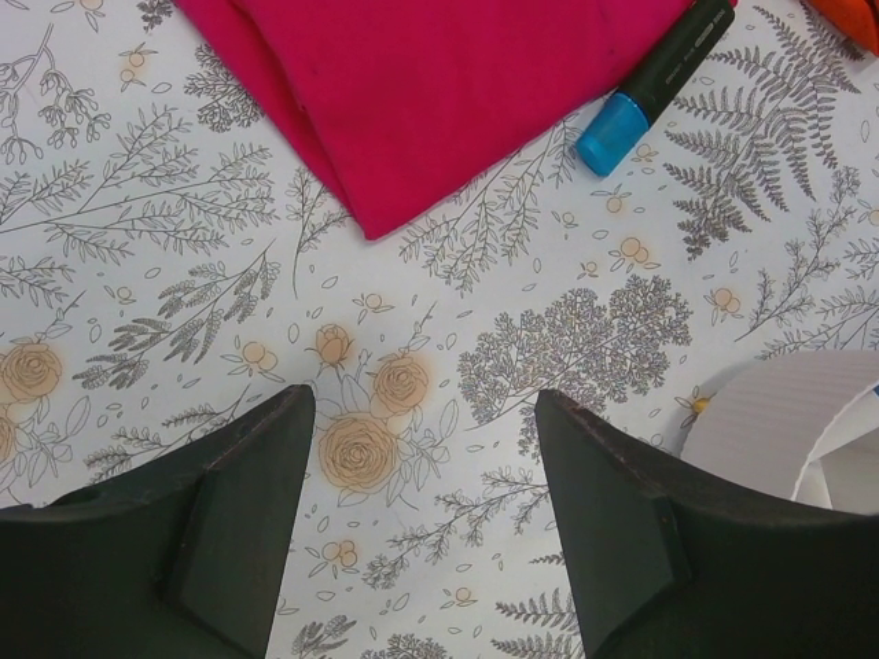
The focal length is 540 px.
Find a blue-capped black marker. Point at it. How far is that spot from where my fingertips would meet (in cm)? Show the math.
Where the fingertips would meet: at (423, 399), depth: about 14.9 cm
Blue-capped black marker: at (661, 76), depth: about 26.6 cm
Ahead = object depth - fingertip depth = 26.6 - 14.9 = 11.7 cm
Right of the fingertips: about 11.7 cm
Down from the fingertips: about -14.7 cm
Total distance = sqrt(ahead^2 + right^2 + down^2) = sqrt(11.7^2 + 11.7^2 + (-14.7)^2) = 22.1 cm
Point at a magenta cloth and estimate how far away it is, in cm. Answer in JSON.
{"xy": [398, 96], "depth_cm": 24.7}
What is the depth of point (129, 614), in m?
0.063
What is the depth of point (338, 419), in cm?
27.0
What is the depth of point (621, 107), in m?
0.265
